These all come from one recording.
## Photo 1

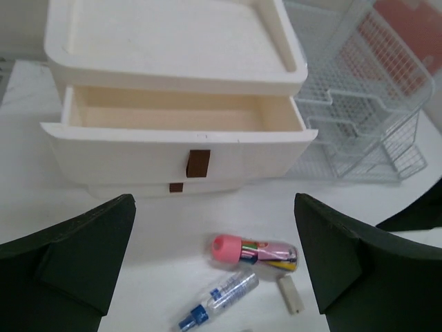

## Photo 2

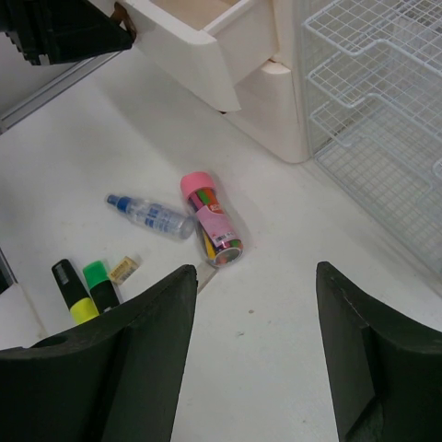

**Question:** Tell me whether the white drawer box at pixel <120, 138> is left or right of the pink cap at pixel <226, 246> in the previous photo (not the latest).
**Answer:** Left.

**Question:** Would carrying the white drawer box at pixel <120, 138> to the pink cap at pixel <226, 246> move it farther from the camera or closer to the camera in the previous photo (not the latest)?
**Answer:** Farther.

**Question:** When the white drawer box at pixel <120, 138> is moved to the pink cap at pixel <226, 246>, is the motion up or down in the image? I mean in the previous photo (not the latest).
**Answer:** Down.

